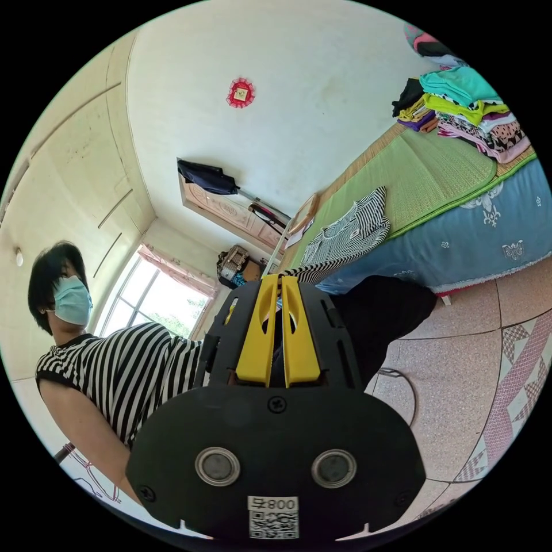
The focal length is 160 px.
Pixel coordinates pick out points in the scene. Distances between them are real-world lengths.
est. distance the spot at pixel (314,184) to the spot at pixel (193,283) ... 10.6 feet.
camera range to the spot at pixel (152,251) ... 10.6 feet.
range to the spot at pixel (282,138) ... 3.9 feet.
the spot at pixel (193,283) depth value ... 11.3 feet.
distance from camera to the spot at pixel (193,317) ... 11.5 feet.
